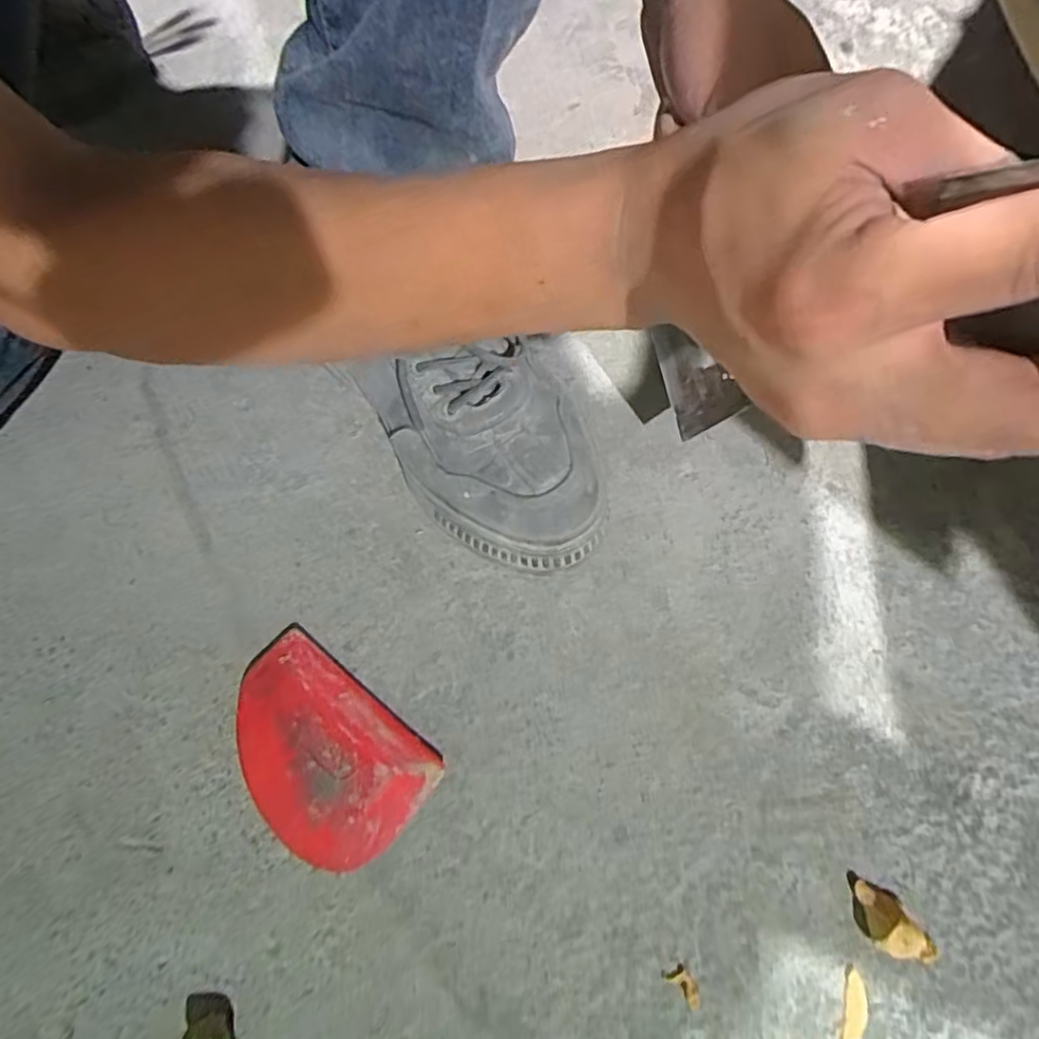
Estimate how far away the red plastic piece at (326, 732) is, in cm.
31.5
